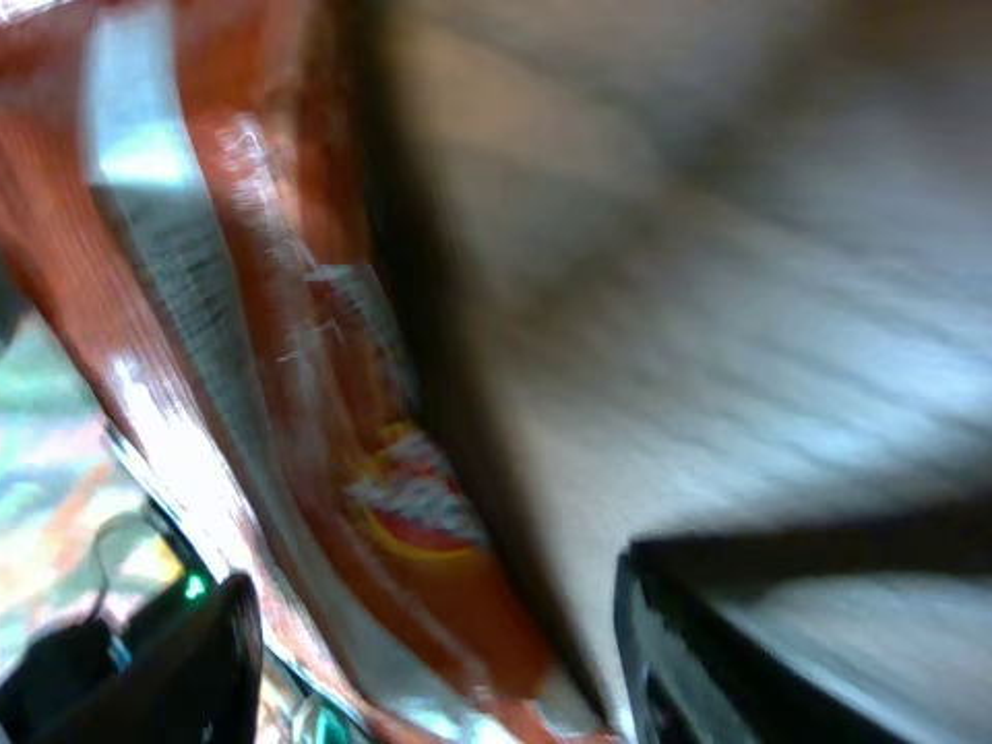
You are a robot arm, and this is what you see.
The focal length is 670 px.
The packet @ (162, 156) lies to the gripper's left.
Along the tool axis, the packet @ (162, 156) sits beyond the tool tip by 15 millimetres.
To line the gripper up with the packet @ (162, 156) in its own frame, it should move 33 millimetres left and 61 millimetres up.
